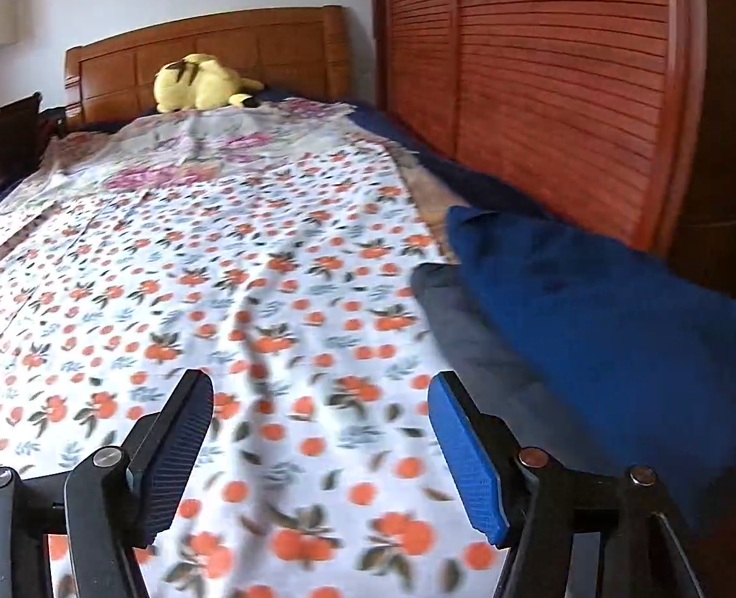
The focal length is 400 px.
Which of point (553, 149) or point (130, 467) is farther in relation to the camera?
point (553, 149)

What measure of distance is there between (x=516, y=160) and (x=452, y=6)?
0.48 meters

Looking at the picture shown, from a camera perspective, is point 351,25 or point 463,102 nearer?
point 463,102

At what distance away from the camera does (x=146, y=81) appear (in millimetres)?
1483

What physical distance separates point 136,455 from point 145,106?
198.1 centimetres

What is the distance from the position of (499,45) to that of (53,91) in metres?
2.02

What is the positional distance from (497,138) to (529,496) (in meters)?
0.93

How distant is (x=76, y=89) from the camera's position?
139.0 centimetres

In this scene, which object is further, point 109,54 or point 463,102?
point 109,54

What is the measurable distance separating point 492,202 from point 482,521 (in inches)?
24.77

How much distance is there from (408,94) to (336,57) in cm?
62.2

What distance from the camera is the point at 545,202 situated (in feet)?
2.46

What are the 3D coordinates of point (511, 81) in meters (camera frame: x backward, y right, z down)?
(-0.736, 0.321, -0.454)

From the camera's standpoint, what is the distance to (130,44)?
4.554 feet

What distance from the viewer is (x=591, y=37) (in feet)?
1.58

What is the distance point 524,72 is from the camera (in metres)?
0.68

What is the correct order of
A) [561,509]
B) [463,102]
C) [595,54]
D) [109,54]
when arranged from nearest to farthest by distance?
[561,509] < [595,54] < [463,102] < [109,54]

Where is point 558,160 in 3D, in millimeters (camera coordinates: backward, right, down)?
(-677, 368, -252)

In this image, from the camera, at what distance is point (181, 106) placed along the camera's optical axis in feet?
4.69

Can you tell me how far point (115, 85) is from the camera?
4.741 ft

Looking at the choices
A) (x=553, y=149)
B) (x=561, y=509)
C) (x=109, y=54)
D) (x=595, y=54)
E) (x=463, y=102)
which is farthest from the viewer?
(x=109, y=54)

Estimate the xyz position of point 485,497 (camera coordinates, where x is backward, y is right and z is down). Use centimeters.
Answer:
(-7.8, 2.6, 4.3)

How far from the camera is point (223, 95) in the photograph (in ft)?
4.72
